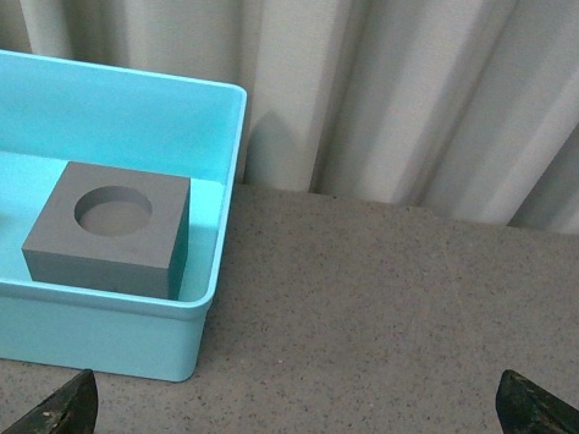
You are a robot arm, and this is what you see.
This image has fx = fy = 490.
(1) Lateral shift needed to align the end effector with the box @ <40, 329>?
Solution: 13.0 cm left, roughly.
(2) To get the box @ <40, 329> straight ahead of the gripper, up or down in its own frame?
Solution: Move down.
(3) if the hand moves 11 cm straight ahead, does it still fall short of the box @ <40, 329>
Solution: Yes.
